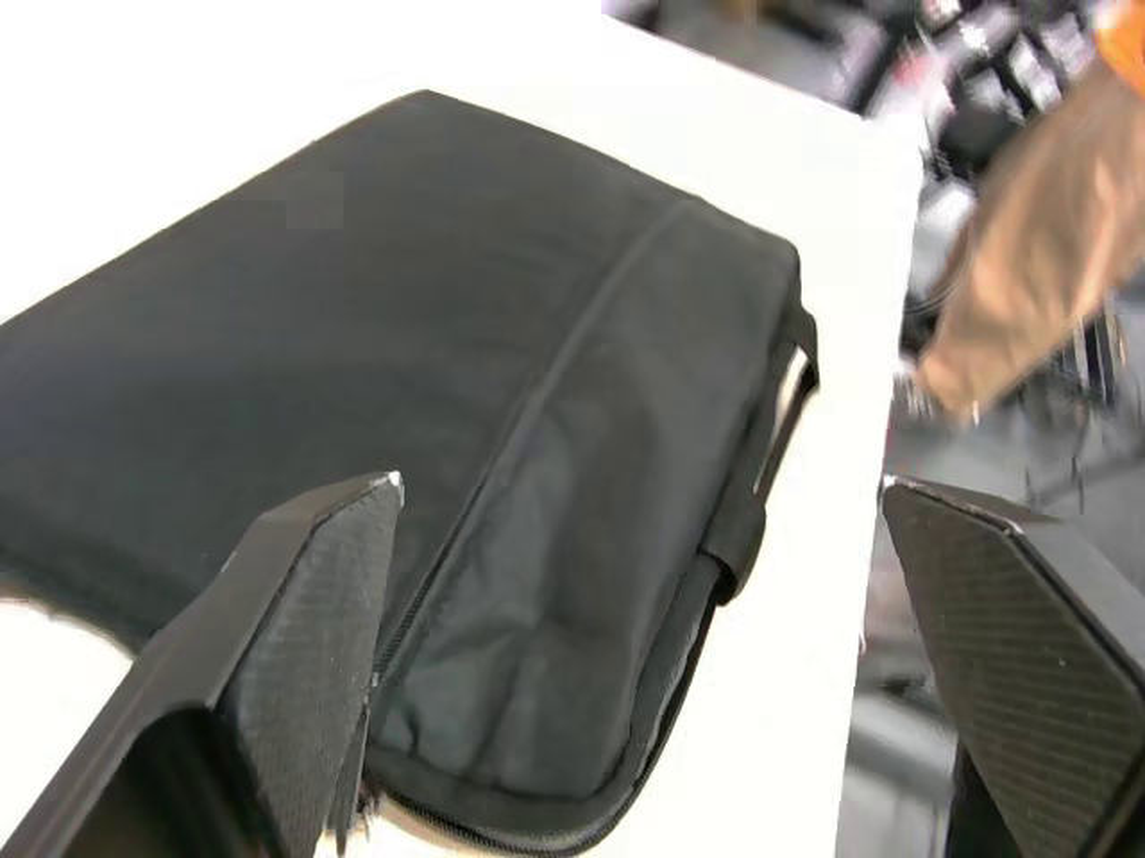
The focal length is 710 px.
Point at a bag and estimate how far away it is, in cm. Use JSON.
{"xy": [451, 299], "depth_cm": 32.8}
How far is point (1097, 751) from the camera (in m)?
0.06
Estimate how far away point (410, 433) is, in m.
0.28
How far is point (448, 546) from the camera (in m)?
0.26
